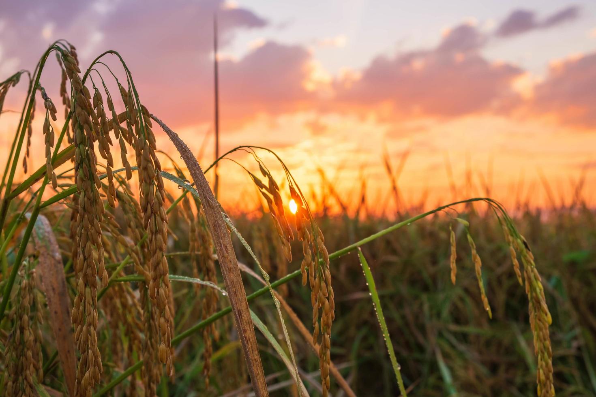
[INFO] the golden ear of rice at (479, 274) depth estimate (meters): 0.62
